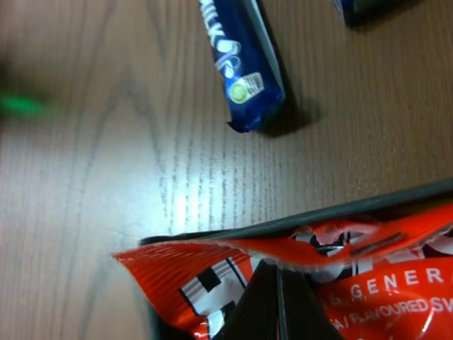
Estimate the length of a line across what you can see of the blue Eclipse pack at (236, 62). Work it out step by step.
Actual size ≈ 3.3 cm
Opposite edges: (216, 67), (274, 53)
Apparent size = sqrt((274 - 216)^2 + (67 - 53)^2) = 60 px
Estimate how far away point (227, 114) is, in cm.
18.2
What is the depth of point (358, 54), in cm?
16.0
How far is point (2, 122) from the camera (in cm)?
25.5
